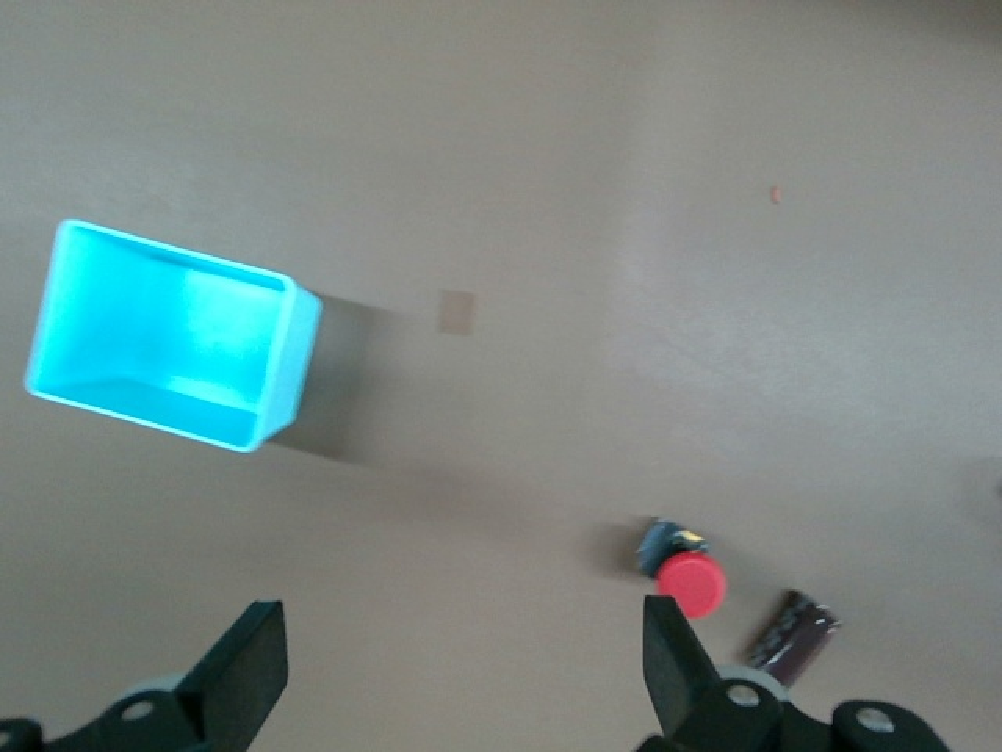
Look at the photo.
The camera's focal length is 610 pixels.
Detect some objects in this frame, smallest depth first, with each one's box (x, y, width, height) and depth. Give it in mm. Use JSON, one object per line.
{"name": "bottle with red cap", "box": [637, 519, 89, 100], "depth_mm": 347}
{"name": "blue plastic bin", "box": [25, 219, 296, 232], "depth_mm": 424}

